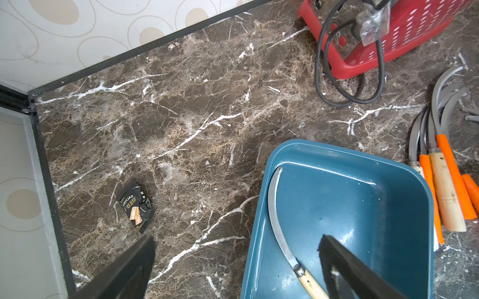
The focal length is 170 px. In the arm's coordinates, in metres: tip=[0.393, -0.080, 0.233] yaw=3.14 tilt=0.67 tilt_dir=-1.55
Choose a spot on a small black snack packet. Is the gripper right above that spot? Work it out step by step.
Small black snack packet: at (135, 202)
Going straight down, the gripper lands at: (240, 203)
Offset right in the picture ≈ -0.183 m
Offset up in the picture ≈ 0.005 m
Picture right, in the arm's axes = (cos(yaw), sin(yaw)) = (cos(3.14), sin(3.14)) = (-1.000, 0.002)
Picture up, in the arm's axes = (-sin(yaw), cos(yaw)) = (-0.002, -1.000)
Move = offset right * picture right + offset up * picture up = -0.183 * (-1.000, 0.002) + 0.005 * (-0.002, -1.000) = (0.183, -0.005) m
Goal = tip + move = (0.393, -0.080) + (0.183, -0.005) = (0.576, -0.085) m
Distance to move = sqrt(0.183^2 + (-0.005)^2) = 0.183 m
Lined up (within 0.02 m)? 0.183 >= 0.02, so no
